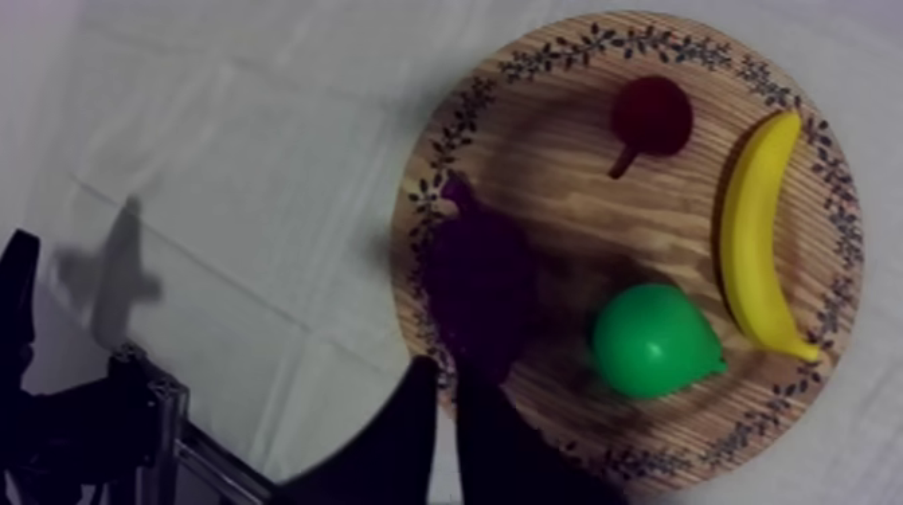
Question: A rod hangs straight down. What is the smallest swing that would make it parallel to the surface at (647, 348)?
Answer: 85 degrees

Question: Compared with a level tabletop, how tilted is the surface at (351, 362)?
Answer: 0 degrees

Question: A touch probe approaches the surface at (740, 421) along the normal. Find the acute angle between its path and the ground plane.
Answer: 83 degrees

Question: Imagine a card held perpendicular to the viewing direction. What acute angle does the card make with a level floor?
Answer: 17 degrees

